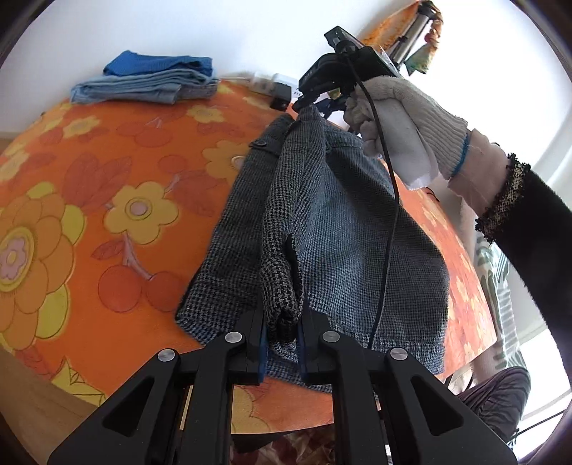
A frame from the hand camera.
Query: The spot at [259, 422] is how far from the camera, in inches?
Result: 3.9 inches.
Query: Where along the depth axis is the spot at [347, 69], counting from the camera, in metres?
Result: 0.177 metres.
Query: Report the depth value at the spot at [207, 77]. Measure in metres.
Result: 0.265 metres.
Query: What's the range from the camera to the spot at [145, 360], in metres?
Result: 0.094 metres.
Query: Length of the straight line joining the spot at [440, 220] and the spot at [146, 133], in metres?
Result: 0.763 metres.
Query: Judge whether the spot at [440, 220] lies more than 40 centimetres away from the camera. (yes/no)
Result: Yes.
